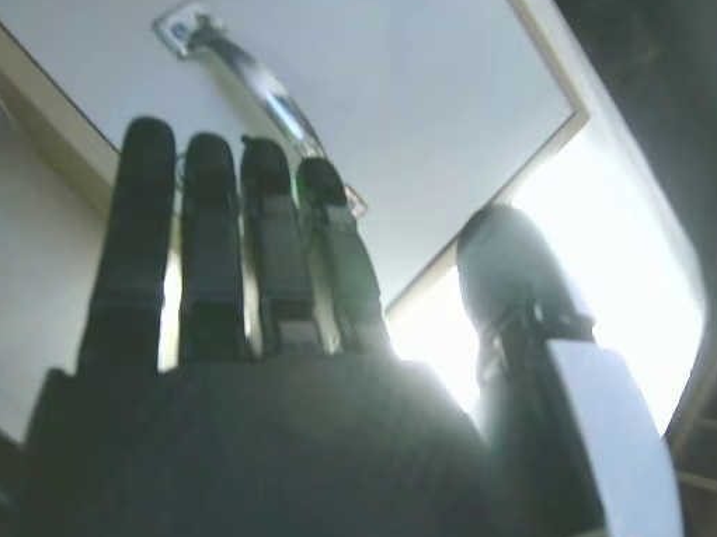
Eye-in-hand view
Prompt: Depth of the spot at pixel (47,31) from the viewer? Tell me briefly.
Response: Close to 21.2 cm.

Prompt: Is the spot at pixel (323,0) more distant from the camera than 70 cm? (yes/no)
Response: no

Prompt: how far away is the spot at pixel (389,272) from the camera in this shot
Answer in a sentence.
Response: The camera is 27.5 cm from the spot at pixel (389,272).

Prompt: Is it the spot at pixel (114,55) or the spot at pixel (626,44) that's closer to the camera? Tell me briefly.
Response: Going with the spot at pixel (114,55).

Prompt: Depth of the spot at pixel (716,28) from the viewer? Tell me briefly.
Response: 65.3 cm.

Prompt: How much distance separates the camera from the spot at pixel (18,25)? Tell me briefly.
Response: Maybe 20.7 cm.

